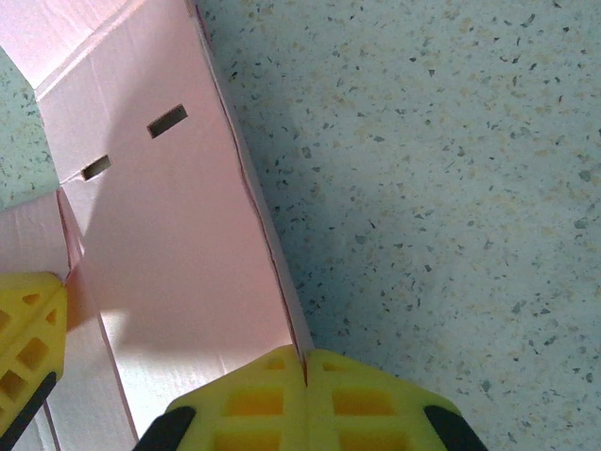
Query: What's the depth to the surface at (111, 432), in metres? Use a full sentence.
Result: The surface at (111, 432) is at a depth of 0.16 m.
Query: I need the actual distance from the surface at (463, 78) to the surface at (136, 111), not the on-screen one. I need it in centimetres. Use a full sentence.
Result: The straight-line distance between the surface at (463, 78) and the surface at (136, 111) is 13 cm.
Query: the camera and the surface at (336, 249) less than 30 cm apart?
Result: yes
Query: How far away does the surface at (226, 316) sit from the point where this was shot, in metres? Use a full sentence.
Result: The surface at (226, 316) is at a depth of 0.14 m.
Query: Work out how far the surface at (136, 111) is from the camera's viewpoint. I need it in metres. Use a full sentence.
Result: Along the camera's viewing axis, the surface at (136, 111) is 0.15 m out.
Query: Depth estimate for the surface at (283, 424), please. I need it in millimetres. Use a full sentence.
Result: Measured from the camera, the surface at (283, 424) is 59 mm away.
